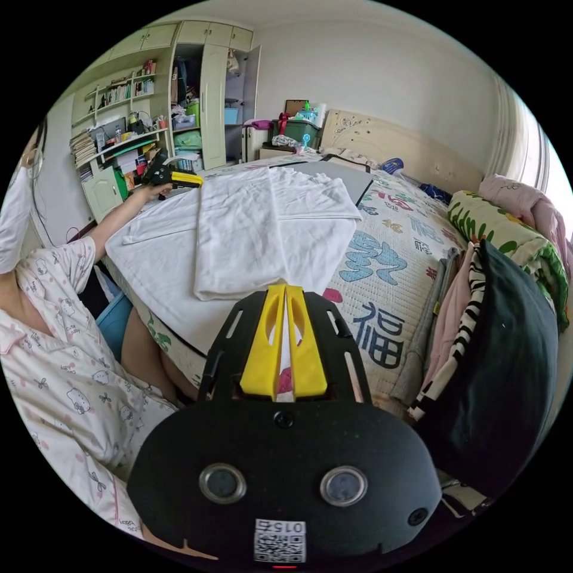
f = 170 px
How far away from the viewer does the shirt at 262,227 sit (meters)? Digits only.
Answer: 0.668
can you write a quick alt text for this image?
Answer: fisheye view of a bedroom where someone in patterned pajamas uses black and yellow grippers beside a white garment spread on a bed.
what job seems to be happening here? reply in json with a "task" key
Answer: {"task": "folding laundry"}
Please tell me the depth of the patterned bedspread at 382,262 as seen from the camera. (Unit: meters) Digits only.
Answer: 0.674
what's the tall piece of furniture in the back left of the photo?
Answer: it's a light green cabinet with shelves and an open door.
